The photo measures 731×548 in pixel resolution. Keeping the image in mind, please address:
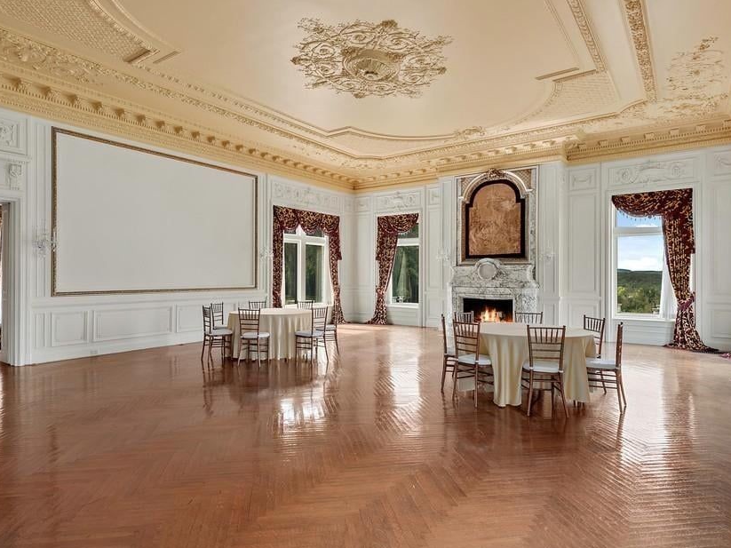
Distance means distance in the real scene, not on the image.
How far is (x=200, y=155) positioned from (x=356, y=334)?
471 cm

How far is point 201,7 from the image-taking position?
4.67m

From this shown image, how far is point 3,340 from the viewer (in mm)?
6690

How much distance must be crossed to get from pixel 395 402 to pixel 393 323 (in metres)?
7.50

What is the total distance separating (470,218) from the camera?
10882 millimetres

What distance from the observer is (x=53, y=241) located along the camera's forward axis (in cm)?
672

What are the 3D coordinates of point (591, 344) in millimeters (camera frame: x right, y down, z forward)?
(2326, 724, 5155)

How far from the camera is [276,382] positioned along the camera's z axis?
570 centimetres

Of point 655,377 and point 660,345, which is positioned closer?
point 655,377

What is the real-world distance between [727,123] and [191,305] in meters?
9.66

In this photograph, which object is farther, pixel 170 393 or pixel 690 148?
pixel 690 148

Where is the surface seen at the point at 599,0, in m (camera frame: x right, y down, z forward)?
(2.23, -2.61, 4.77)

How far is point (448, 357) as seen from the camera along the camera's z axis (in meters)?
5.59

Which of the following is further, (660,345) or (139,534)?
(660,345)

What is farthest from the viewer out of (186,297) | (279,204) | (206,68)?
(279,204)

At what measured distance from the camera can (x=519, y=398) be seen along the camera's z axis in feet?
15.9

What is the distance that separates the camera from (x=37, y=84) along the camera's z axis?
6.31 metres

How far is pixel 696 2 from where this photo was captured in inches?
189

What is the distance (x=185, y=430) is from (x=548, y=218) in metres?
8.24

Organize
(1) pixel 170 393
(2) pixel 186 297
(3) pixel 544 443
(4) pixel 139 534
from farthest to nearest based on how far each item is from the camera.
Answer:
(2) pixel 186 297, (1) pixel 170 393, (3) pixel 544 443, (4) pixel 139 534

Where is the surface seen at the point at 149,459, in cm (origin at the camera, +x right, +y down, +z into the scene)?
(-149, 128, 331)

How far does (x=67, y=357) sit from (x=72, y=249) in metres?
1.59

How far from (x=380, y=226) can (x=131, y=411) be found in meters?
8.88
